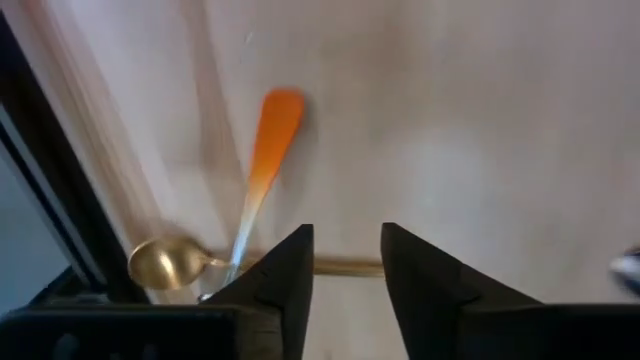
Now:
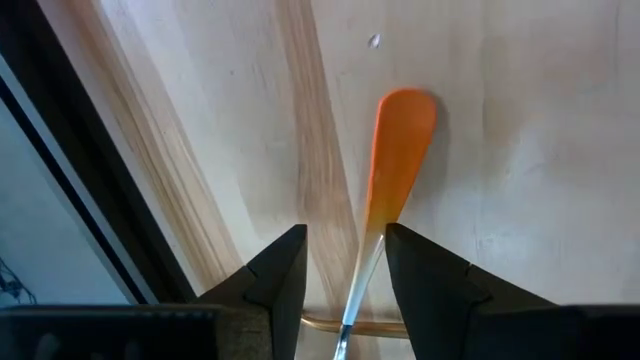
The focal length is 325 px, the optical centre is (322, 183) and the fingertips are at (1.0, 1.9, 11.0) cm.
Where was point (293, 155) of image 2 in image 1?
[196, 120]
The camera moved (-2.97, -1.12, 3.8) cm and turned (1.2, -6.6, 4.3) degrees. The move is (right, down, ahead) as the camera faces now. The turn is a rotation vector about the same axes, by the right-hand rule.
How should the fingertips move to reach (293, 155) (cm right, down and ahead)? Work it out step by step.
In image 1: (196, 120)
Lens distortion: small
Corrected for the turn = (196, 120) rotated by (-1.2, 6.6, -4.3) degrees = (234, 137)
Shift in x = 234 - 293 = -59 px
Pixels from centre = 234 - 322 = -88 px
Depth = (focal length * move right - pixels from centre * move ahead) / shift = (325 * (-2.97) - (-88) * 3.8) / (-59) = (-965.25 - (-334.4)) / (-59) = -630.85 / (-59) = 10.7 cm
Right of the camera = (x - centre x) * depth / focal length = (293 - 322) * 10.7 / 325 = -1.0 cm
Down from the camera = (y - centre y) * depth / focal length = (155 - 183) * 10.7 / 325 = -0.9 cm
From the fingertips = (right, down, depth) - fingertips = (-1.0, -0.9, 10.7) - (1.0, 1.9, 11.0) = (-2.0, -2.8, -0.3) cm
Between the fingers? no
